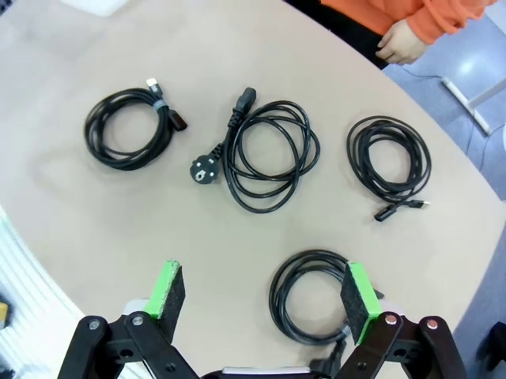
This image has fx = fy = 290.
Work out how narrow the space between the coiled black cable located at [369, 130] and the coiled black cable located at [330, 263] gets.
7 centimetres.
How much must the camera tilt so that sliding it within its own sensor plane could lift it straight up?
79°.
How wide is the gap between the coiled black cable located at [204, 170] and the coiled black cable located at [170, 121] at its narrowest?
5 centimetres.
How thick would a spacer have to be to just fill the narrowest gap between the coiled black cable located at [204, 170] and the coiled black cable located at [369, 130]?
5 centimetres.
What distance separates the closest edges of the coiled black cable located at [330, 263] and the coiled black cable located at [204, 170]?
6 centimetres.
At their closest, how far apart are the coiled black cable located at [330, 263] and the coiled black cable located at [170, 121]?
21 centimetres.
